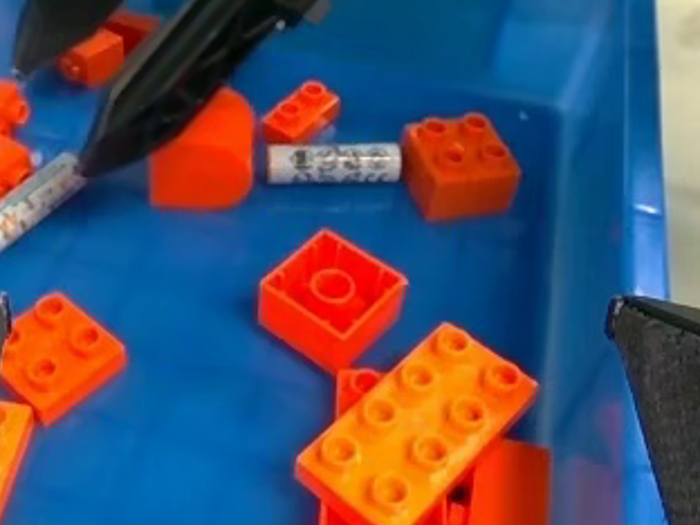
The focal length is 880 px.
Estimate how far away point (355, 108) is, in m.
0.333
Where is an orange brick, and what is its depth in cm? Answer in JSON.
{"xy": [398, 452], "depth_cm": 21.1}
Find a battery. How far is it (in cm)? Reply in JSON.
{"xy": [292, 164], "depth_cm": 29.5}
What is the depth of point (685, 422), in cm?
8.8
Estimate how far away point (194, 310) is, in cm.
26.7
